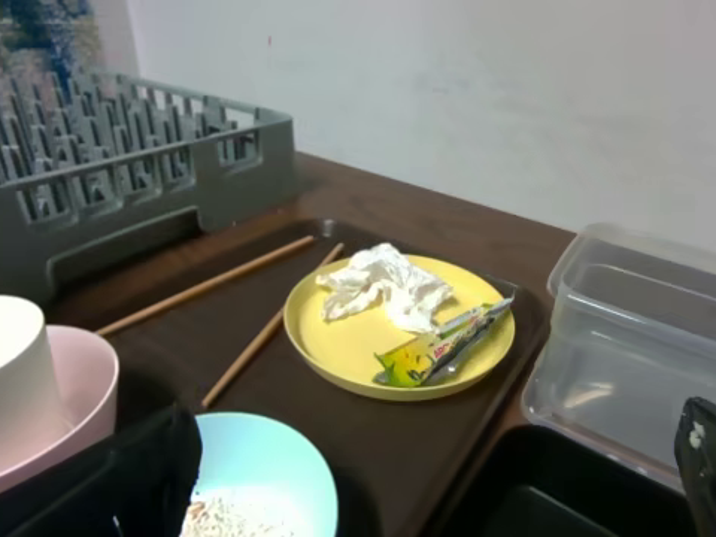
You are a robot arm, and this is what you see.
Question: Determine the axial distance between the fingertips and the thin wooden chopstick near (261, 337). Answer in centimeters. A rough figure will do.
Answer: approx. 24 cm

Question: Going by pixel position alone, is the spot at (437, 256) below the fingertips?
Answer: no

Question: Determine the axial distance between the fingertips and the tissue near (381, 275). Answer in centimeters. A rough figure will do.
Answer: approx. 32 cm

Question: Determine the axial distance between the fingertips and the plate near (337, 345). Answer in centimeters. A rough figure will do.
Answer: approx. 24 cm

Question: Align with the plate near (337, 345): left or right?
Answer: left

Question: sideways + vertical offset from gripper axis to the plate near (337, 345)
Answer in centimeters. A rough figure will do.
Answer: left 7 cm and down 14 cm

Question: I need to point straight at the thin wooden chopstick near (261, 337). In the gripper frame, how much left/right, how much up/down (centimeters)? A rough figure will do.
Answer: left 13 cm and down 13 cm

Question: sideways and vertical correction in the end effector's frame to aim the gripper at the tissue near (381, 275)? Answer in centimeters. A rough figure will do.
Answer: left 4 cm and down 12 cm

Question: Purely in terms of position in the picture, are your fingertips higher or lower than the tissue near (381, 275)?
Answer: lower

